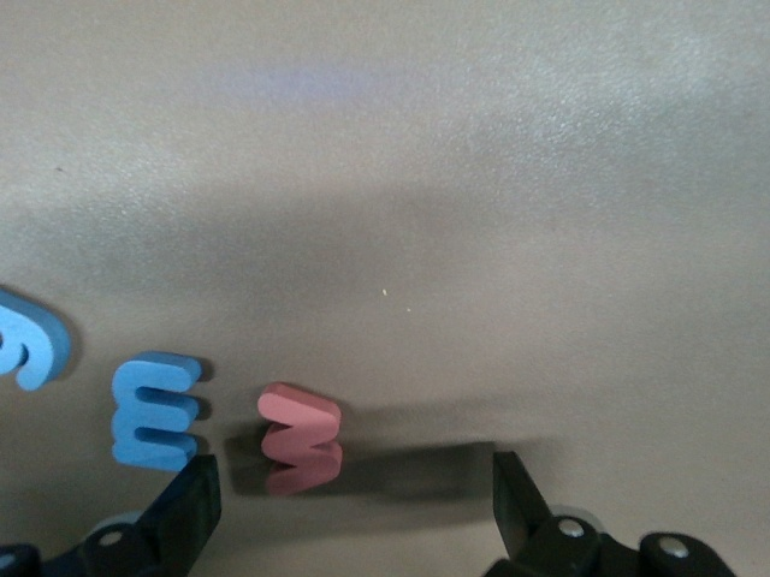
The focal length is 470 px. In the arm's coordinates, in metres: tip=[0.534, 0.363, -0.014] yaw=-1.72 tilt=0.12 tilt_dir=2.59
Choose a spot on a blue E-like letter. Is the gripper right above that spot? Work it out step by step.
Blue E-like letter: pixel (154, 409)
Spot straight below the gripper: (356, 459)
Offset right in the picture: about -0.060 m
Offset up in the picture: about 0.028 m
Picture right, in the arm's axes = (cos(yaw), sin(yaw)) = (cos(-1.72), sin(-1.72)) = (-0.149, -0.989)
Picture up, in the arm's axes = (-sin(yaw), cos(yaw)) = (0.989, -0.149)
Move = offset right * picture right + offset up * picture up = -0.060 * (-0.149, -0.989) + 0.028 * (0.989, -0.149) = (0.037, 0.055) m
New position = tip + move = (0.534, 0.363) + (0.037, 0.055) = (0.571, 0.418) m
Distance to move = sqrt(0.037^2 + 0.055^2) = 0.066 m
Lined up (within 0.02 m)? 0.066 >= 0.02, so no
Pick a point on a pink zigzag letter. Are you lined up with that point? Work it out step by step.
Pink zigzag letter: pixel (300, 435)
Spot straight below the gripper: (356, 459)
Offset right in the picture: about -0.016 m
Offset up in the picture: about 0.019 m
Picture right, in the arm's axes = (cos(yaw), sin(yaw)) = (cos(-1.72), sin(-1.72)) = (-0.149, -0.989)
Picture up, in the arm's axes = (-sin(yaw), cos(yaw)) = (0.989, -0.149)
Move = offset right * picture right + offset up * picture up = -0.016 * (-0.149, -0.989) + 0.019 * (0.989, -0.149) = (0.021, 0.013) m
New position = tip + move = (0.534, 0.363) + (0.021, 0.013) = (0.555, 0.376) m
Distance to move = sqrt(0.021^2 + 0.013^2) = 0.025 m
Lined up (within 0.02 m)? 0.025 >= 0.02, so no
